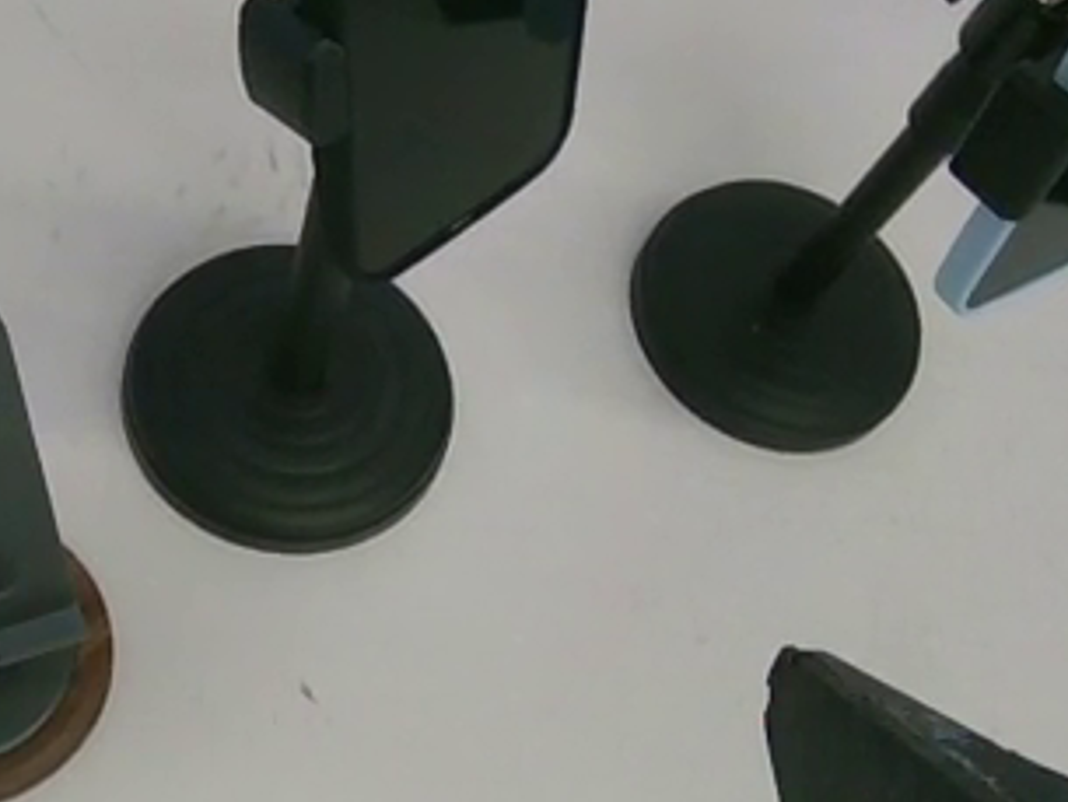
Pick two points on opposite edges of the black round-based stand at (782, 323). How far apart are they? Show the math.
Physical span ≈ 10.8 cm
Edges: (672, 213), (880, 421)
Apparent span = √((880 − 672)² + (421 − 213)²) = 294 px
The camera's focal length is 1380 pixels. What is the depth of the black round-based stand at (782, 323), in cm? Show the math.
Depth = focal length × physical span / apparent span = 1380 × 10.8 / 294 = 50.7 cm
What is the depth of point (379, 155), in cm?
29.4
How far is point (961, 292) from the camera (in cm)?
37.8
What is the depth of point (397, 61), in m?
0.277
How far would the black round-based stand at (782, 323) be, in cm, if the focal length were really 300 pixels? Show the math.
Depth = focal length × physical span / apparent span = 300 × 10.8 / 294 = 11.0 cm
